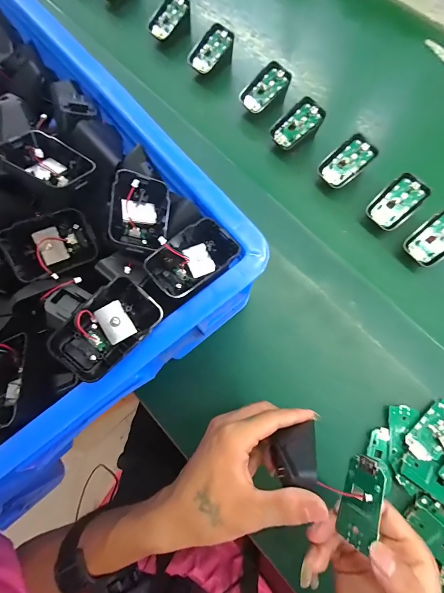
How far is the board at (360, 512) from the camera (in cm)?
22.2
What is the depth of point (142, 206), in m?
0.231
